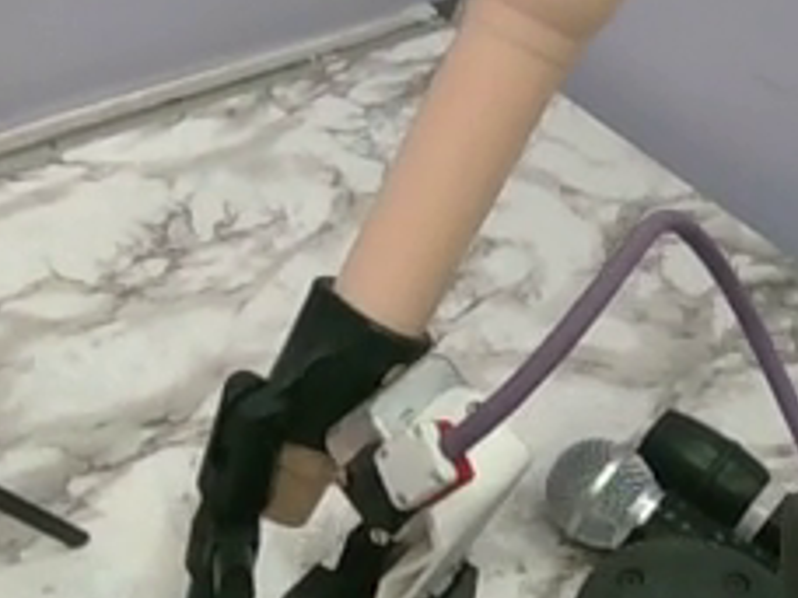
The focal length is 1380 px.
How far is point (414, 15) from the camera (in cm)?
100.3
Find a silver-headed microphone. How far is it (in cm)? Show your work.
Position in the image: (603, 491)
Edges: (560, 531), (636, 454)
Size in pixels = sqrt((636 - 560)^2 + (531 - 454)^2) = 108 px
Physical size: about 5.1 cm
Distance from the camera = focal length * physical size / size in pixels = 1380 * 5.1 / 108 = 65.2 cm
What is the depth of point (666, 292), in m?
0.826
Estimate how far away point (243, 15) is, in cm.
89.0
